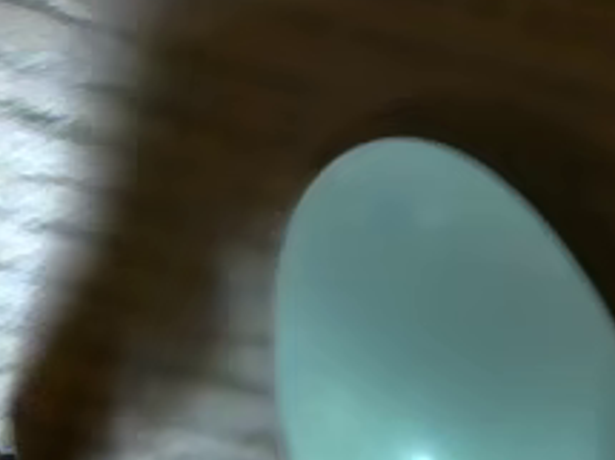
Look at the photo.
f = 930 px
> Using depth, how far is the surface at x=201, y=335 from the surface at x=21, y=161? Reply in plain English.
They're about 2.4 centimeters apart.
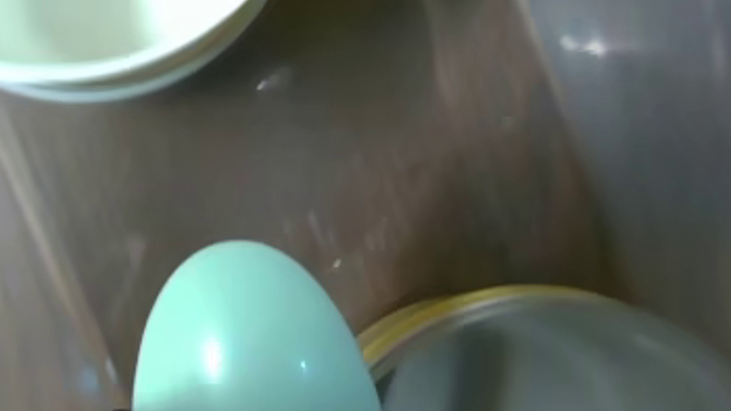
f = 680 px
> Using depth, how far is the surface at x=260, y=199 from the surface at x=698, y=86? Reply in plain English.
They're about 14.6 centimeters apart.
